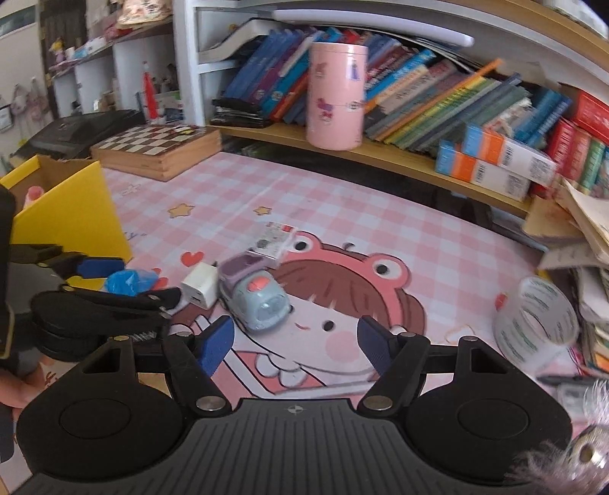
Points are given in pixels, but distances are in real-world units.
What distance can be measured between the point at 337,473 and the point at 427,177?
1.288ft

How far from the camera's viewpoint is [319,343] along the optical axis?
20.6cm

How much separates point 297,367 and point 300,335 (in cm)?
2.8

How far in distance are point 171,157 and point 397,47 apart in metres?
0.39

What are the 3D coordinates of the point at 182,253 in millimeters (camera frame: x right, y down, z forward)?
(-116, 0, 282)

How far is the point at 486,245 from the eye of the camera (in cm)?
29.6

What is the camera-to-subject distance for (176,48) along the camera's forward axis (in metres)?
0.40

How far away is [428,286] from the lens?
0.25 m

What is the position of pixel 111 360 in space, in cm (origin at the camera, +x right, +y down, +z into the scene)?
(-5.5, 3.2, 6.9)

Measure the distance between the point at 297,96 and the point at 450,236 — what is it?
0.34 metres

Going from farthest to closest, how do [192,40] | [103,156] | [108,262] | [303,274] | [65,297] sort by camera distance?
1. [103,156]
2. [192,40]
3. [303,274]
4. [108,262]
5. [65,297]

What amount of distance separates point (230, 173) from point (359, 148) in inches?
7.93

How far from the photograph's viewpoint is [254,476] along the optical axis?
3.7 centimetres

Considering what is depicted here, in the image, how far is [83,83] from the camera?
0.75 meters

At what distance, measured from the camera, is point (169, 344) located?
0.277 feet

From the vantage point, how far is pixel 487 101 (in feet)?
0.96

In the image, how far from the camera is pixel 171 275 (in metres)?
0.26

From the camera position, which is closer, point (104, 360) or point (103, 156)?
point (104, 360)

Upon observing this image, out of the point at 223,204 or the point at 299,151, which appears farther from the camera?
the point at 299,151

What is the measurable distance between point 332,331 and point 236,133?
1.359 ft

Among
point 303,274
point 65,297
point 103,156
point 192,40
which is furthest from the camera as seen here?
point 103,156

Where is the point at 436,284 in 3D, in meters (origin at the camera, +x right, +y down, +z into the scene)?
(0.139, 0.031, 0.249)

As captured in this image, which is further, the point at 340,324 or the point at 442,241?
the point at 442,241
